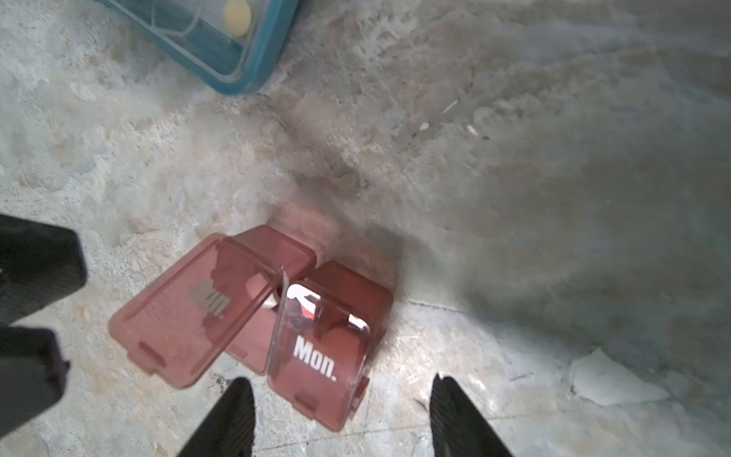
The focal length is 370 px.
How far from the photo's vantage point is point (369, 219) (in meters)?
0.120

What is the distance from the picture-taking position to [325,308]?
10.6cm

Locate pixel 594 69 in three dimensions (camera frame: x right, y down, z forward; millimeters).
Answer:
(54, -36, 91)

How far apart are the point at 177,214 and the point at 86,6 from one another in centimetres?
9.4

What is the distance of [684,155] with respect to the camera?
0.091 m

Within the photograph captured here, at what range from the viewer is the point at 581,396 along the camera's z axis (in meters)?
0.113

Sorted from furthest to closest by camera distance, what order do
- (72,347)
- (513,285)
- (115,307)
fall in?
(72,347), (115,307), (513,285)

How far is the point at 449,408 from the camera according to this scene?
0.277ft

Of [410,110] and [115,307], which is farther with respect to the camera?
[115,307]

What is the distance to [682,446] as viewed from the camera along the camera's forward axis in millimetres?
108

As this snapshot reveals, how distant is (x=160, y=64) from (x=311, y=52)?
0.222 ft

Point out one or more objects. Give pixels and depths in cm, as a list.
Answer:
- brown two-cell pillbox (300,317): 10.8 cm

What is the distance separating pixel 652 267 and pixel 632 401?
3.4 cm

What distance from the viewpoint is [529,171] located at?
10.1cm

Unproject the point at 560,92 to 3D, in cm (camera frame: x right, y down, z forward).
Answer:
(4.8, -3.2, 9.4)

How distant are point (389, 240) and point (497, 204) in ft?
0.109

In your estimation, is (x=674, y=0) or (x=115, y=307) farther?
(x=115, y=307)

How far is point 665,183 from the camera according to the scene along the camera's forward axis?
93 millimetres
